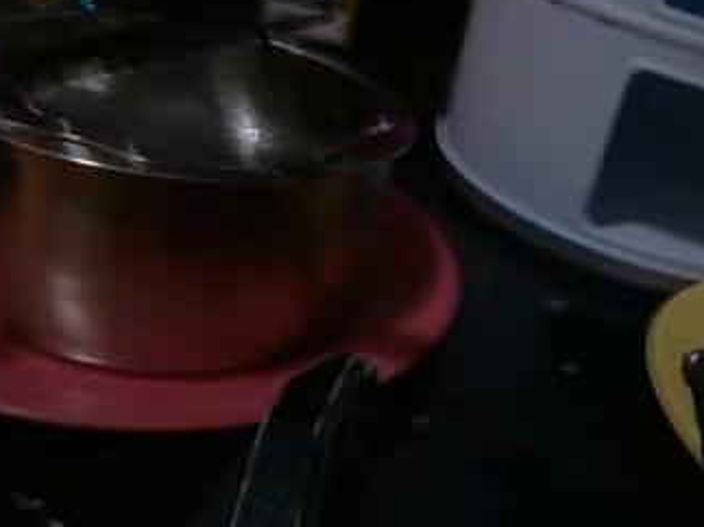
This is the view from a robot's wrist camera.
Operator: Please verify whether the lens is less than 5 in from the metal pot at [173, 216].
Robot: No
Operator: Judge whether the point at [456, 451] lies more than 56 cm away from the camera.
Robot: No
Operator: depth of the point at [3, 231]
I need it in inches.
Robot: Approximately 9.7 in
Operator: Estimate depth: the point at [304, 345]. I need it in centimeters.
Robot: Approximately 28.7 cm
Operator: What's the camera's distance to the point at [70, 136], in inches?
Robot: Approximately 9.2 in
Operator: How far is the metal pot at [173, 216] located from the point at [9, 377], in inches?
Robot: Approximately 2.4 in
